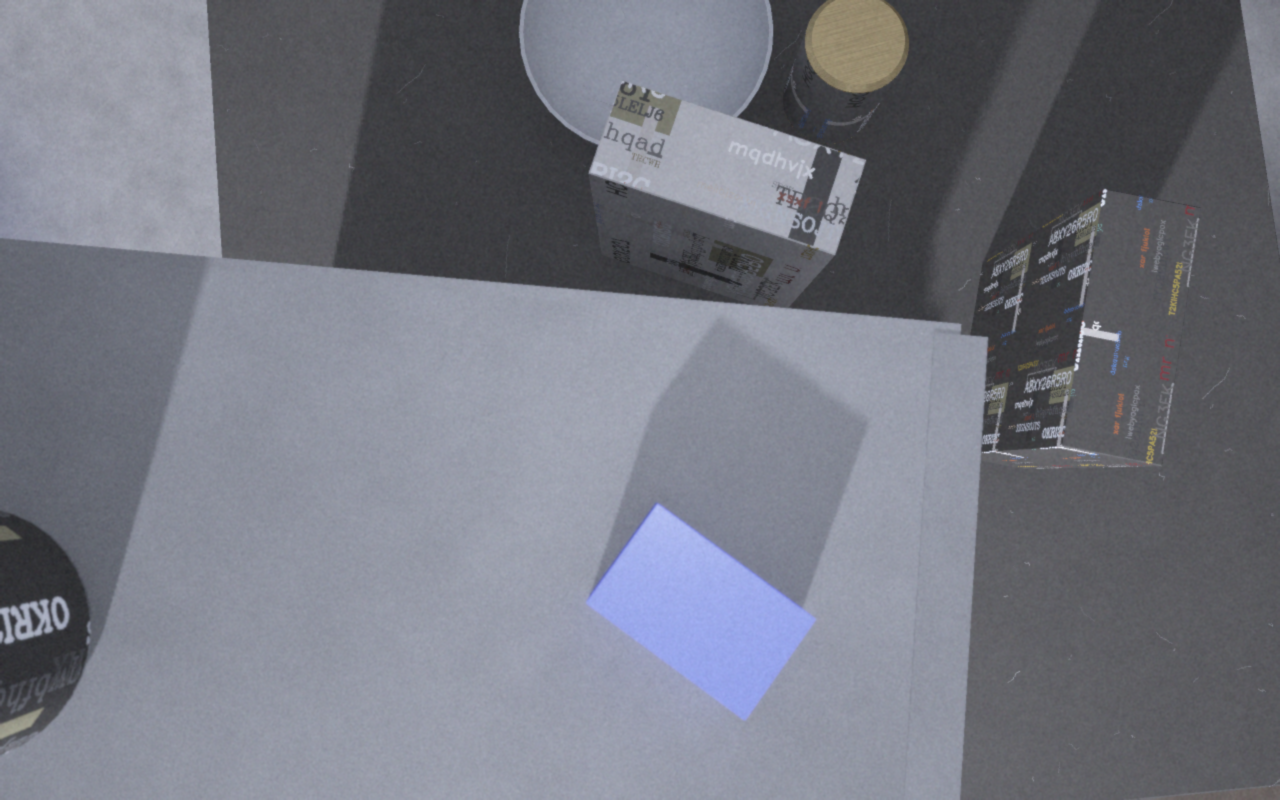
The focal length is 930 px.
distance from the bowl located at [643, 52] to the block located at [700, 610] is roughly sixty-one centimetres
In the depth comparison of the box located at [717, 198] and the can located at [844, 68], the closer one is the box.
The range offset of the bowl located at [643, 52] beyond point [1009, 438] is fourteen centimetres.
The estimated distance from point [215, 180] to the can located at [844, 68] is one hundred twenty-eight centimetres.
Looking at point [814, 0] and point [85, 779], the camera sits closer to point [85, 779].
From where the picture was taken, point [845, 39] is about sixty-six centimetres away.
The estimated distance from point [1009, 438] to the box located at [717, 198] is twenty-six centimetres.
